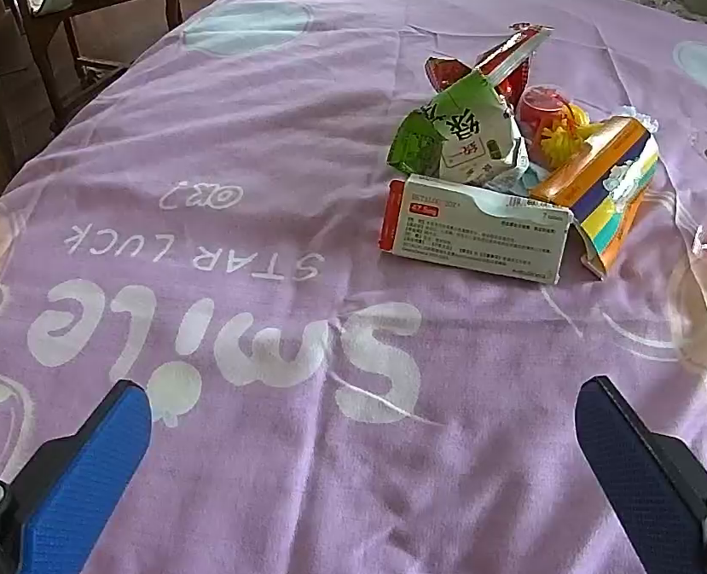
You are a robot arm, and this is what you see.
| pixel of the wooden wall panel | can't see any wooden wall panel |
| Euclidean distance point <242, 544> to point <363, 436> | 81 mm |
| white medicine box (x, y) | <476, 236> |
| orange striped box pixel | <608, 189> |
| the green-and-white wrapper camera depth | 312 mm |
